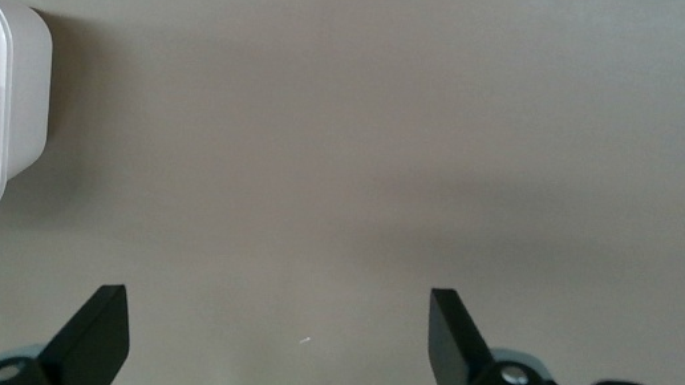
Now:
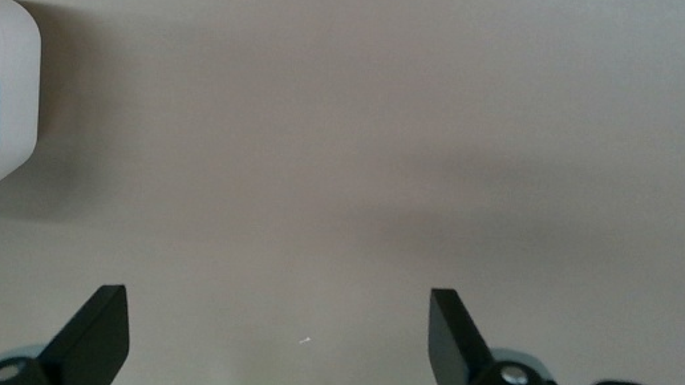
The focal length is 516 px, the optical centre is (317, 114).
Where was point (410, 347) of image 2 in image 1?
[410, 348]
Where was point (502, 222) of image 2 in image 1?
[498, 223]
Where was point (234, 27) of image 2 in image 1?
[238, 33]
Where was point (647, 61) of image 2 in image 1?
[635, 67]
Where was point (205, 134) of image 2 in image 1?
[209, 138]
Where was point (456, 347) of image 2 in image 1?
on the gripper
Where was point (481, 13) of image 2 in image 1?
[475, 21]
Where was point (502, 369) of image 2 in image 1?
on the gripper
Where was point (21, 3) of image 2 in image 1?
[36, 10]
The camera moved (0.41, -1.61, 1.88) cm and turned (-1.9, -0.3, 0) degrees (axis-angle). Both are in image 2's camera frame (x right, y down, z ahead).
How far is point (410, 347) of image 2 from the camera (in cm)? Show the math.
Match in image 1: (410, 348)
Lens distortion: small
Corrected for the turn = (410, 348) rotated by (1.9, 0.3, 0) degrees = (411, 328)
Parallax in y = 328 - 347 = -19 px
Pixels from centre = 328 - 114 = 214 px
Depth = (focal length × move down - pixels from centre × move ahead) / parallax = (516 × (-1.61) - 214 × 1.88) / (-19) = (-830.76 - 402.32) / (-19) = -1233.08 / (-19) = 64.9 cm
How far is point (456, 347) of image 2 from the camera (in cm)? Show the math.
Match in image 1: it moves with the camera, so can't triangulate
Estimated depth ≈ 11.8 cm
